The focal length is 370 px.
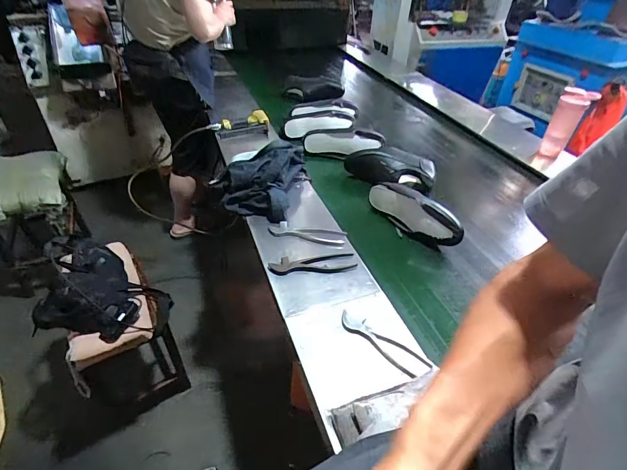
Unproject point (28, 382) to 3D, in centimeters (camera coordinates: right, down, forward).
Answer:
(-101.2, 52.4, 131.6)

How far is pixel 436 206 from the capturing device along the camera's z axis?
931 millimetres

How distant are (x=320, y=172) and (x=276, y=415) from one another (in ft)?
2.910

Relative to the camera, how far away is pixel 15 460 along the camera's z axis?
1080 mm

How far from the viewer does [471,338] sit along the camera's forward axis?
34.3 cm

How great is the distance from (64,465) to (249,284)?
84.8 cm

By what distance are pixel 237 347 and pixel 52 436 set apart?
63.1cm

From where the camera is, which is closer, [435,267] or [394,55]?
[435,267]

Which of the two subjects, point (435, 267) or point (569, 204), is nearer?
point (569, 204)

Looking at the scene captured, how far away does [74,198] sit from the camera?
1.908 meters

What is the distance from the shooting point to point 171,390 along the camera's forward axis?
4.270 feet

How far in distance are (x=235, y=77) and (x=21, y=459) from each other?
1.763 meters

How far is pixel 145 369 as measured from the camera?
4.264 ft

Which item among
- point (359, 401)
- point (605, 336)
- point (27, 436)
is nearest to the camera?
point (605, 336)

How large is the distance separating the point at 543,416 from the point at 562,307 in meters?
0.111

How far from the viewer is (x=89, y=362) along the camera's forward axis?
38.53 inches

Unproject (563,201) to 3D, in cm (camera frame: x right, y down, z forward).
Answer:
(20.4, -2.8, 30.2)

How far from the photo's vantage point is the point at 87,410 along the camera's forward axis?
1.190 m

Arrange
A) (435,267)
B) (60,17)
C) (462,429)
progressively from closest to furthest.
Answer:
(462,429)
(435,267)
(60,17)

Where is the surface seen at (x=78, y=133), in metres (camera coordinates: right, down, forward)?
(-1.348, -0.584, 2.120)

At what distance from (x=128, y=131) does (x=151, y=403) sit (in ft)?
5.183

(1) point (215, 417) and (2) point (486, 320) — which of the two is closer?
(2) point (486, 320)

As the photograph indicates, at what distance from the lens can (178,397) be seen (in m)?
1.312
